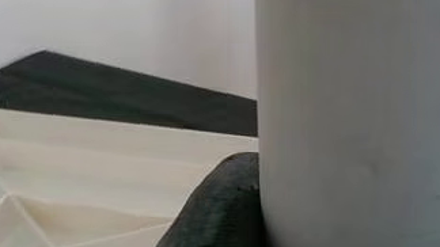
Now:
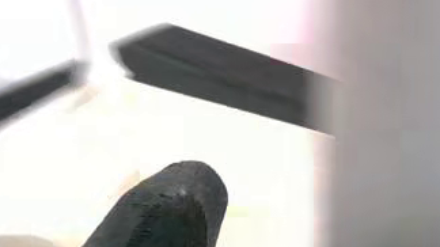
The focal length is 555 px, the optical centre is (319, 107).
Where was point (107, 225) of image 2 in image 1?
on the gripper
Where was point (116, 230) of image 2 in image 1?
on the gripper
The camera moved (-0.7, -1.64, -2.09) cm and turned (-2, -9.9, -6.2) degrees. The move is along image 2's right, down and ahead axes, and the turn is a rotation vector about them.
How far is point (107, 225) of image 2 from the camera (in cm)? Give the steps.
Same point in image 1: it moves with the camera, so can't triangulate
Depth ≈ 7.4 cm
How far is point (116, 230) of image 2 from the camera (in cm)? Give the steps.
Same point in image 1: it moves with the camera, so can't triangulate
Depth ≈ 7.2 cm
